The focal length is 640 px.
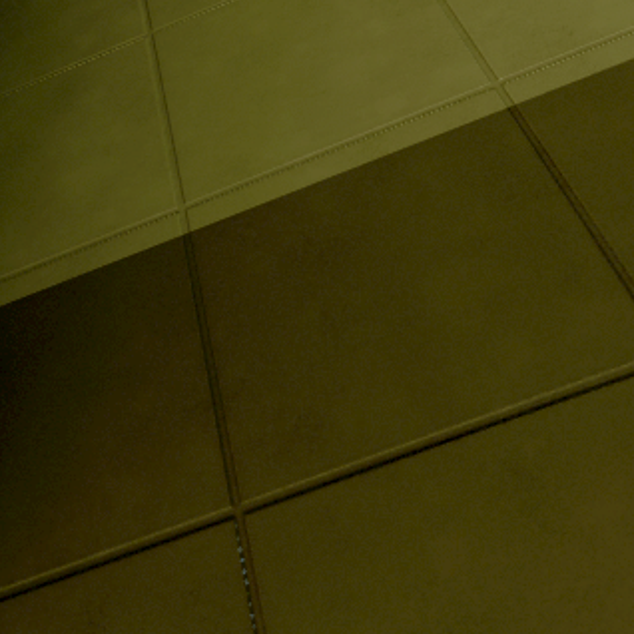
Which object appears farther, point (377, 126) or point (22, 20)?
point (22, 20)

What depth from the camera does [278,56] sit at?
3.79 feet

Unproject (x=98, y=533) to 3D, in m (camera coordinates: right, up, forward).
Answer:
(-0.25, -0.25, 0.73)

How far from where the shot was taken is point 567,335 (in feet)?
2.30

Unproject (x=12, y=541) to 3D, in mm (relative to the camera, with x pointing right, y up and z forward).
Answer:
(-361, -270, 754)

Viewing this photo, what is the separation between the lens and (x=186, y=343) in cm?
85

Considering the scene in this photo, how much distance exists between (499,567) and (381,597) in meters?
0.12

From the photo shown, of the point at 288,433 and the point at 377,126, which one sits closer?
the point at 288,433

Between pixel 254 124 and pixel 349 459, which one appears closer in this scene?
pixel 349 459

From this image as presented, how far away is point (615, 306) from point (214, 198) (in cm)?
59

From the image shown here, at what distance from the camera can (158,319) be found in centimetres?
89

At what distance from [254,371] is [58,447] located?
27 centimetres

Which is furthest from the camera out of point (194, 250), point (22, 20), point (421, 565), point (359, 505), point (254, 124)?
point (22, 20)

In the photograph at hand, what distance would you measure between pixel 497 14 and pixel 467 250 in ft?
1.54

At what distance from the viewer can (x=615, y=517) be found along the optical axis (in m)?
0.58

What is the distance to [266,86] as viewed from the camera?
1118mm

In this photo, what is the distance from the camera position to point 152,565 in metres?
0.69

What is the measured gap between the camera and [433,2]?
1.12 metres

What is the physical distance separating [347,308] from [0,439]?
49cm

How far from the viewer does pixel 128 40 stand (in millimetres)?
1323

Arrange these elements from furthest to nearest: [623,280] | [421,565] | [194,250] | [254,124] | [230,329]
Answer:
[254,124] > [194,250] > [230,329] > [623,280] > [421,565]

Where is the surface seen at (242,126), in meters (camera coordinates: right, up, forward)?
(-0.12, 0.30, 1.08)

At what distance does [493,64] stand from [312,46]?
0.32m
